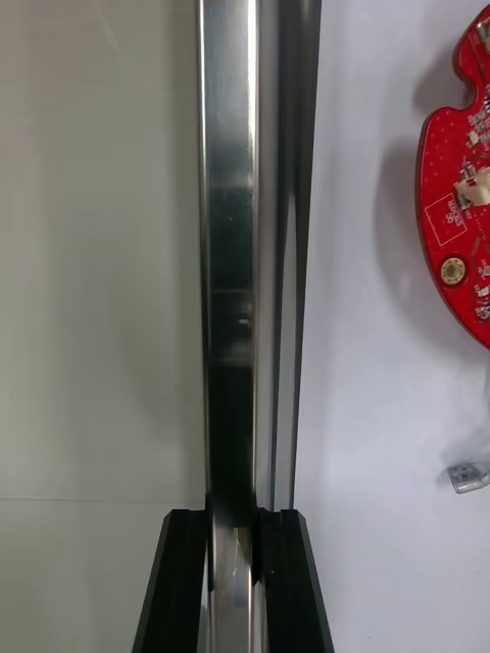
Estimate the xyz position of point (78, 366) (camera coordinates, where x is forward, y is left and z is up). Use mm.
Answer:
(115, 45, -12)

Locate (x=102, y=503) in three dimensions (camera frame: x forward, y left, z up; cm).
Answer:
(12.8, 4.3, -5.7)

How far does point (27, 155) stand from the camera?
0.326ft

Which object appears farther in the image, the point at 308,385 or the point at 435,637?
the point at 435,637

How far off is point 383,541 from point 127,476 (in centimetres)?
8.4

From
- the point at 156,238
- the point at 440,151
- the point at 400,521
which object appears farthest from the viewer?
the point at 400,521

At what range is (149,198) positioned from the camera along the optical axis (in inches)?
4.00

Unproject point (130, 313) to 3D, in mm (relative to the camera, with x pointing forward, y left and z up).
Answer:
(110, 29, 3)

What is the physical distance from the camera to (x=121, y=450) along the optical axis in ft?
0.401

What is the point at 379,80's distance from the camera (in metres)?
0.091

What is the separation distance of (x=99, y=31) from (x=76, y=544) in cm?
14.8

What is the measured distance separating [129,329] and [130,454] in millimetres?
40

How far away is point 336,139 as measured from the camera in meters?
0.095

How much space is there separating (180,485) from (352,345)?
6.8 centimetres

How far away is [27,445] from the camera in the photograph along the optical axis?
4.82 inches

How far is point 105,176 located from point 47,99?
2.2 cm

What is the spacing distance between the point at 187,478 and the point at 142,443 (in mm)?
18

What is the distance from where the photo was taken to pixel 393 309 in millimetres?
107

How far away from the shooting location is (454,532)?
0.417 feet

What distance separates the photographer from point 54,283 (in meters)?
0.108

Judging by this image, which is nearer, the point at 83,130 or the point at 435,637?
the point at 83,130

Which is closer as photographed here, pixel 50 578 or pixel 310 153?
pixel 310 153

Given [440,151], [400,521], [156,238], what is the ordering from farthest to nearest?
[400,521], [156,238], [440,151]
